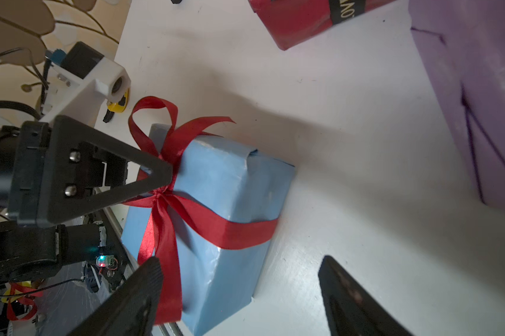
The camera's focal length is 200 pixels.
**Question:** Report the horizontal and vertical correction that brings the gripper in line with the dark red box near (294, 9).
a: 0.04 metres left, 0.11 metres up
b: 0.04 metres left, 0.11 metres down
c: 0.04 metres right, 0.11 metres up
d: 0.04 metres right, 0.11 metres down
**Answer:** c

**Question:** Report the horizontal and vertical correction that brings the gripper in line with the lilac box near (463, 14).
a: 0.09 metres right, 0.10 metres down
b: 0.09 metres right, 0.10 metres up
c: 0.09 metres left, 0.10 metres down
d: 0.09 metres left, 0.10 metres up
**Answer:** b

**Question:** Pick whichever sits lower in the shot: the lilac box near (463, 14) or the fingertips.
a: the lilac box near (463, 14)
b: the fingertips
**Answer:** b

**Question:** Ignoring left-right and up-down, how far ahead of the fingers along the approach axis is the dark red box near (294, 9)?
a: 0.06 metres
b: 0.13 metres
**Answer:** b

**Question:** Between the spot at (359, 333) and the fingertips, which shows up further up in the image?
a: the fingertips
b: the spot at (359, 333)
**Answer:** a

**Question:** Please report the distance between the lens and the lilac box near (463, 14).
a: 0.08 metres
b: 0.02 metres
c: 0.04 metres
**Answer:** a

